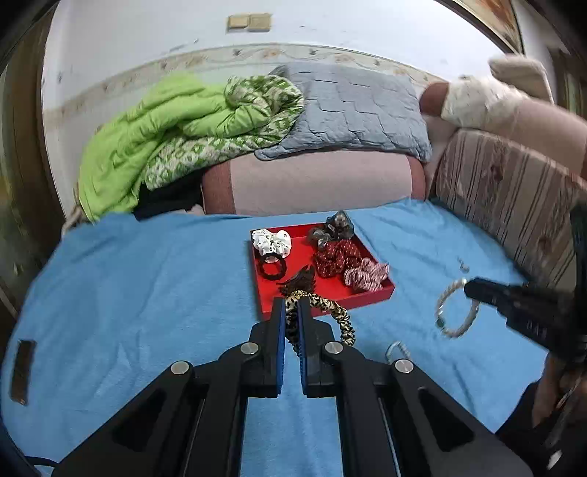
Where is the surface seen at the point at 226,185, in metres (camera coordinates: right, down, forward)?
(-0.188, -0.175, 0.623)

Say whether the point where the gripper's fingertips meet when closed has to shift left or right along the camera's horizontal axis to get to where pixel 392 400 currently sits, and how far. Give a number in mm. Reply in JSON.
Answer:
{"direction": "right", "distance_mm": 34}

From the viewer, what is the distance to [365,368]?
6.5cm

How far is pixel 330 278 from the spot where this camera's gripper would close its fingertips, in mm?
308

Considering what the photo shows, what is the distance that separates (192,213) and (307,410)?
61.2 cm

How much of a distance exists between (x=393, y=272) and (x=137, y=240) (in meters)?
0.634

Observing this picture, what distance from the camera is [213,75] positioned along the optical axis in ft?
2.095

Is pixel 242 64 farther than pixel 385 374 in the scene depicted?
Yes

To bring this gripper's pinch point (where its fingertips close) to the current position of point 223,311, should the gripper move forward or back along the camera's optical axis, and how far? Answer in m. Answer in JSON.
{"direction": "forward", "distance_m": 0.225}

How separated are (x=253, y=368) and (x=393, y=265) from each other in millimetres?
453

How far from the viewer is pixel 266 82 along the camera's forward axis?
0.544 meters

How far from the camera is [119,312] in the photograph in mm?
315

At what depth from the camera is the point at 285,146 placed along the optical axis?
614 mm

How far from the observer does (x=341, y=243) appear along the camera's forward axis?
439 millimetres

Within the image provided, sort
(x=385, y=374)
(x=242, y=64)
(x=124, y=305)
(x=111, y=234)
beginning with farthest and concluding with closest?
(x=242, y=64) > (x=111, y=234) > (x=124, y=305) > (x=385, y=374)

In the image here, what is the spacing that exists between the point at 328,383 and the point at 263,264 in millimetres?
397

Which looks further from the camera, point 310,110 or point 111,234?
point 310,110

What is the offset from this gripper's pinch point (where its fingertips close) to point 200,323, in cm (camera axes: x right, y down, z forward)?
(-14.7, 9.2, 20.0)

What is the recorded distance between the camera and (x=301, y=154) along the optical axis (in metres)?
0.648

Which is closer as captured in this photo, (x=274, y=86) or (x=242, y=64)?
(x=274, y=86)

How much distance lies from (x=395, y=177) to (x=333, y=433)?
751mm

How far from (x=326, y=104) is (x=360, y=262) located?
51.5 cm

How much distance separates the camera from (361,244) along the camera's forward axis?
0.472 metres

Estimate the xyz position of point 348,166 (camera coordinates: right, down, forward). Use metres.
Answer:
(0.181, -0.249, 0.670)

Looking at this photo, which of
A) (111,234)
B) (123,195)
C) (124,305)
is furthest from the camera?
(123,195)

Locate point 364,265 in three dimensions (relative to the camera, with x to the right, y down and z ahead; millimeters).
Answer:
(139, 38, 412)

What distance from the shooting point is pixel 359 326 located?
1.106ft
